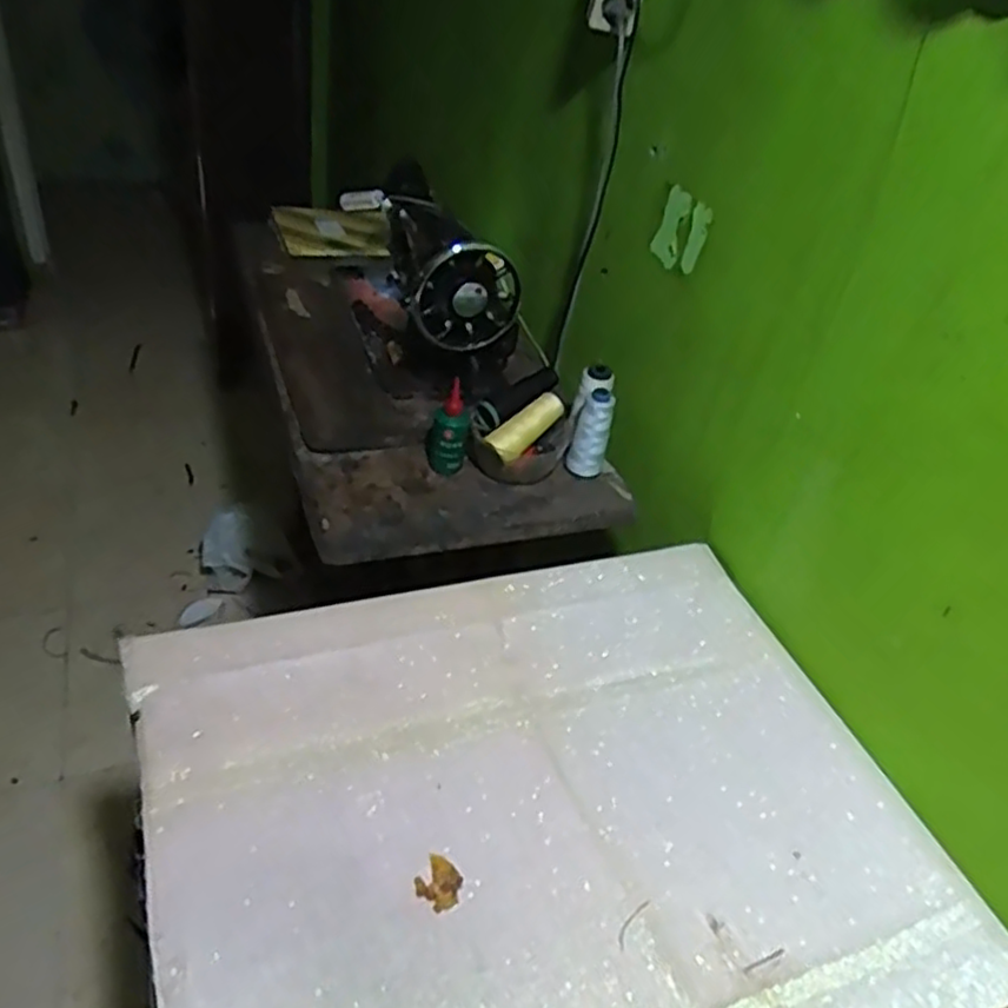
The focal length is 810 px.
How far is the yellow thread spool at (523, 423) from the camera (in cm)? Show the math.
Edges: (495, 452), (562, 401)
Physical span: about 10.2 cm
Span in pixels = sqrt((562 - 495)^2 + (452 - 401)^2) = 84 px
Depth = focal length * physical span / span in pixels = 810 * 10.2 / 84 = 98.4 cm
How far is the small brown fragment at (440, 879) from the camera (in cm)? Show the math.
Edges: (417, 876), (452, 907)
Physical span: about 3.5 cm
Span in pixels = sqrt((452 - 417)^2 + (907 - 876)^2) = 47 px
Depth = focal length * physical span / span in pixels = 810 * 3.5 / 47 = 60.3 cm
